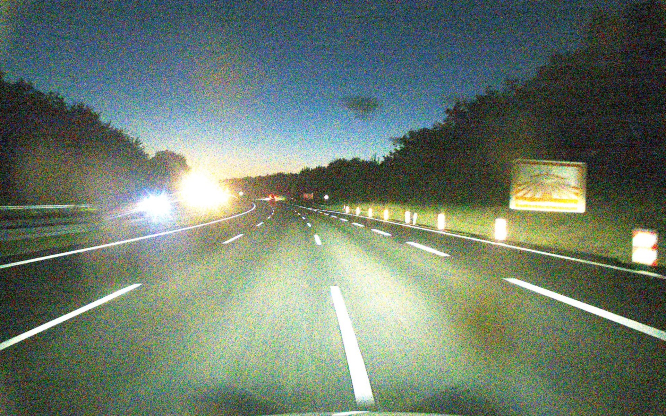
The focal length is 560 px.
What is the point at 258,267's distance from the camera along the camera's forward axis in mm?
13861

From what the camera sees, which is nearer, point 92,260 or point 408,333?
point 408,333

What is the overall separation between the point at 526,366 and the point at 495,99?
52258 mm

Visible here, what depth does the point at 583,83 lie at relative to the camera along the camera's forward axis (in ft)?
116

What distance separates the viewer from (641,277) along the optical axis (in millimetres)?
12524

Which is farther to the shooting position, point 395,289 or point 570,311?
point 395,289

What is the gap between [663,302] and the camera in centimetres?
917

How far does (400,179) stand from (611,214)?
4265cm

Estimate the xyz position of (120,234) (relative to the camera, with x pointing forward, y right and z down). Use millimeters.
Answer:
(25465, -9925, 1291)

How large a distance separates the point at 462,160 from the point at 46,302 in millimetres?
38047

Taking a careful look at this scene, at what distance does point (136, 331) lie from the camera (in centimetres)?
677

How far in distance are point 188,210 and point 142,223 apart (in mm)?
19768

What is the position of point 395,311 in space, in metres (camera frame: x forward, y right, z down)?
(8.35, 0.86, 1.51)

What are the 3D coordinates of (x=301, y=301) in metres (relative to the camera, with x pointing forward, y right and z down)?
(9.06, -0.59, 1.49)

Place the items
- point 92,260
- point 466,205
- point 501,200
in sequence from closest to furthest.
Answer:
point 92,260
point 501,200
point 466,205

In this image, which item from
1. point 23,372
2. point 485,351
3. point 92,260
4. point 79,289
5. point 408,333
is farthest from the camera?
point 92,260

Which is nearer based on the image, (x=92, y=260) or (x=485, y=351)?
(x=485, y=351)

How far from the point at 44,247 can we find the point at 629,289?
16.8 metres

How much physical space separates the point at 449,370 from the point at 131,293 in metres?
6.21

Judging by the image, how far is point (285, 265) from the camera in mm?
14276

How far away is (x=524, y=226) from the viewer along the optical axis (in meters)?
32.3

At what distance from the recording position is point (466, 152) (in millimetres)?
43510

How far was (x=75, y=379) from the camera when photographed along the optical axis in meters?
4.93
